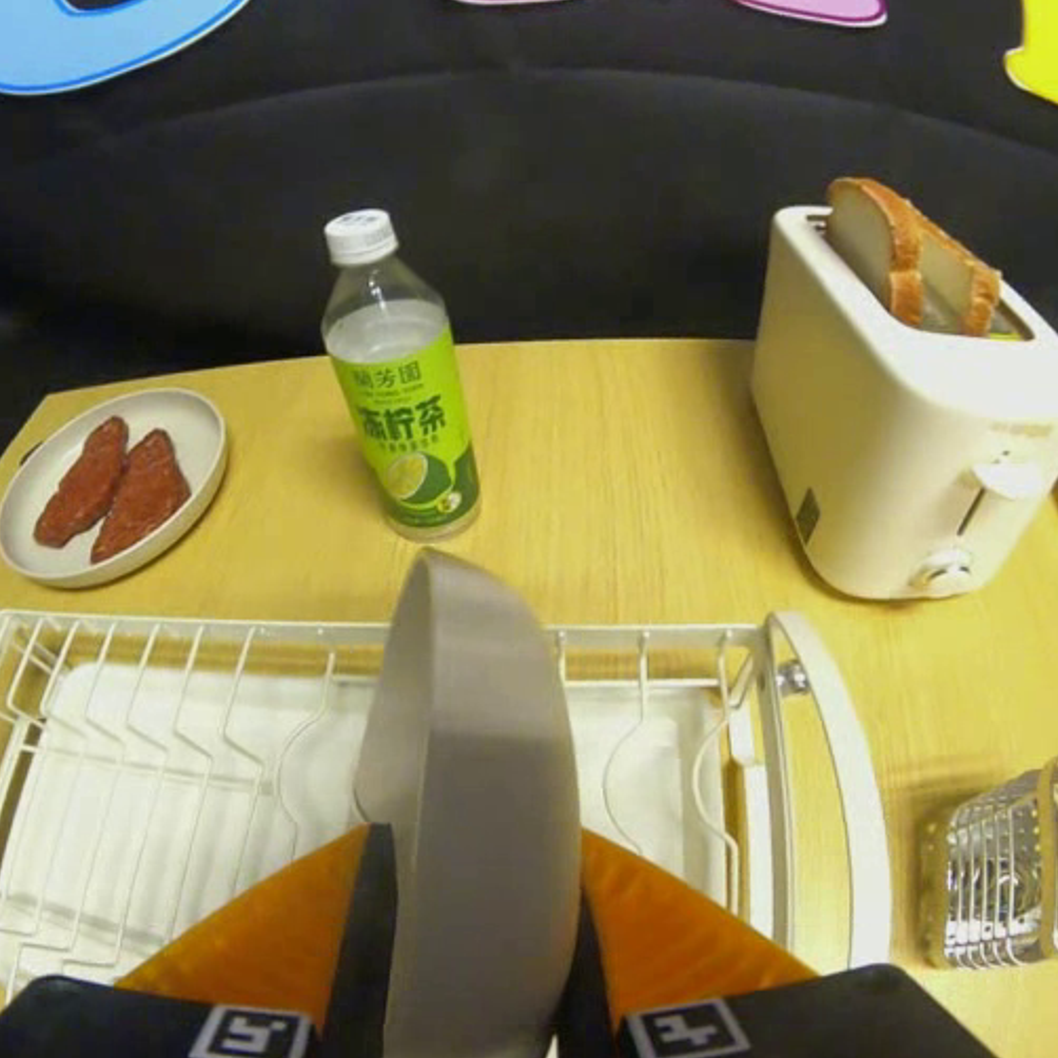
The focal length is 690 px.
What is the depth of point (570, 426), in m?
0.466
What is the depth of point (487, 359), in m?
0.532
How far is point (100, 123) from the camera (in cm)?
38.0
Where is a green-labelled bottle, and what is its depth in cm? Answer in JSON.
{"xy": [399, 388], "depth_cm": 31.3}
